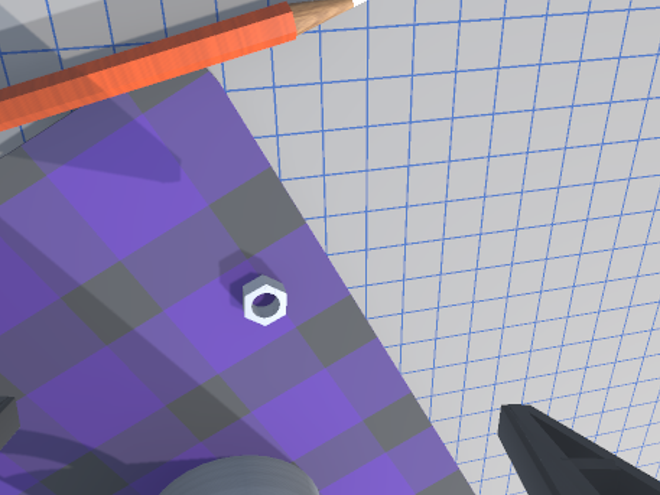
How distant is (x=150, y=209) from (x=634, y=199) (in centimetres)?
16.1

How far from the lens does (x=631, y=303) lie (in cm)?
22.3

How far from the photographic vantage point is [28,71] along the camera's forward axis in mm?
139

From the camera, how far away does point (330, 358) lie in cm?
19.7

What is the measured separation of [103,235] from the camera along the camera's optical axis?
0.159m

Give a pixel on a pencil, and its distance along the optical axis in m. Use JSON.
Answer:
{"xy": [122, 72], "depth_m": 0.136}

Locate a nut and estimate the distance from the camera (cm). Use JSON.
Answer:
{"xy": [265, 310], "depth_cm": 17.9}

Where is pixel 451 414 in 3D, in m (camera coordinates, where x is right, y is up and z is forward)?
(0.048, -0.066, 0.225)

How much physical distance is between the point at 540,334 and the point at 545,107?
0.086 metres

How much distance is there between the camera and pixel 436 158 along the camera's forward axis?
0.580 ft

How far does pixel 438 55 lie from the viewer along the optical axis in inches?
6.44

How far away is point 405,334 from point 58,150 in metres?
0.125

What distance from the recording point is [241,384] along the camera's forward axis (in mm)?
192

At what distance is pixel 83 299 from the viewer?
16.5 cm

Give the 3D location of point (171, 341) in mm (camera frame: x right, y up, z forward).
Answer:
(-51, -30, 178)
